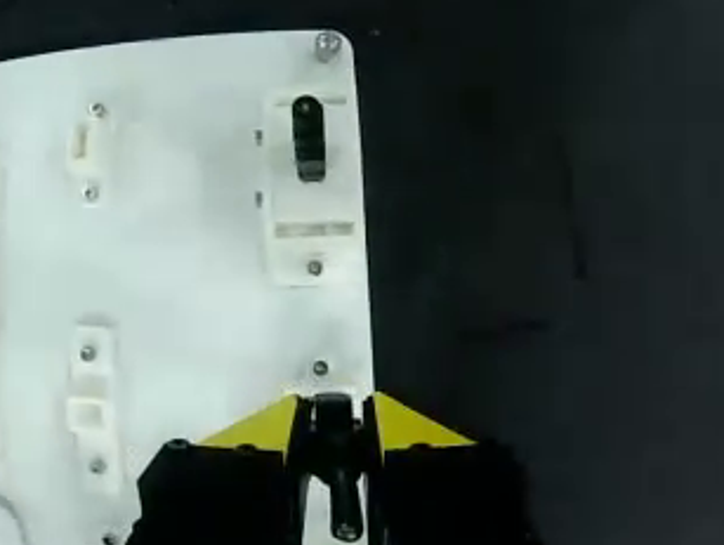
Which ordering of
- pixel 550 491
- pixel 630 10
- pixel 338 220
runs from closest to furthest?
pixel 338 220 → pixel 550 491 → pixel 630 10

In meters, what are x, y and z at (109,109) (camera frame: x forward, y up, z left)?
(0.161, 0.058, 0.094)

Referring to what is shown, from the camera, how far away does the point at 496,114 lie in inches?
7.09

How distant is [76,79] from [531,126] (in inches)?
7.08

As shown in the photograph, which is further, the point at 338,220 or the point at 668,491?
the point at 668,491

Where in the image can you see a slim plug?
(331,437)

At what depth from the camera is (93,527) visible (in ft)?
0.475

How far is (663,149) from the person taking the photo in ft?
0.620

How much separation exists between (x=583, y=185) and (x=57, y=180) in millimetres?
200

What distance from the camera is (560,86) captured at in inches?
7.29

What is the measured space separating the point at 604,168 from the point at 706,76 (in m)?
0.098

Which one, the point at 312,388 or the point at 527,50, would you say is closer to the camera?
the point at 312,388

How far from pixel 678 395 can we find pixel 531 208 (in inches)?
4.18

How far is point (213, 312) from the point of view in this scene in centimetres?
15.8

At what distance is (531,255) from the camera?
0.176 metres

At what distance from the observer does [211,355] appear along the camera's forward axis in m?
0.157

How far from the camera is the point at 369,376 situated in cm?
16.1

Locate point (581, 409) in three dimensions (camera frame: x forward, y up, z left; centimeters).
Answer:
(17.3, -5.4, -8.3)

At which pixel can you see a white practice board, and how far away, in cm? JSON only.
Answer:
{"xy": [196, 284], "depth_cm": 15.8}
